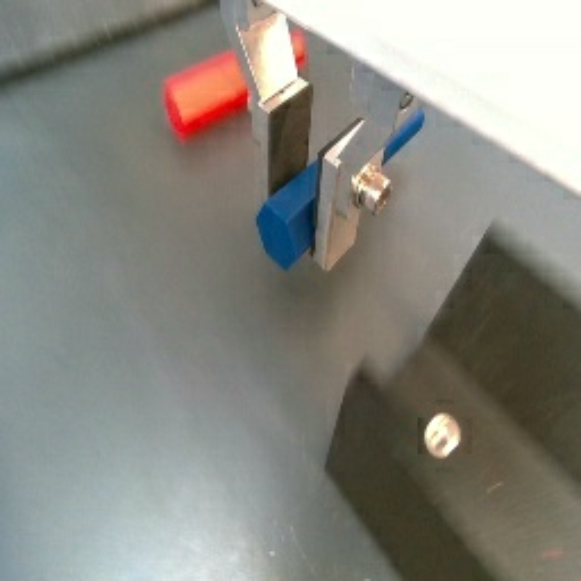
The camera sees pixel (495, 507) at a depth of 113 mm.
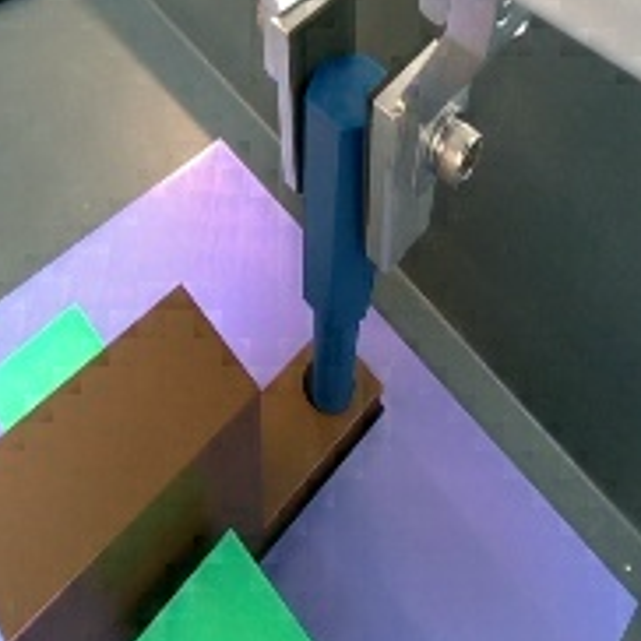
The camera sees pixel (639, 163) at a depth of 216 mm.
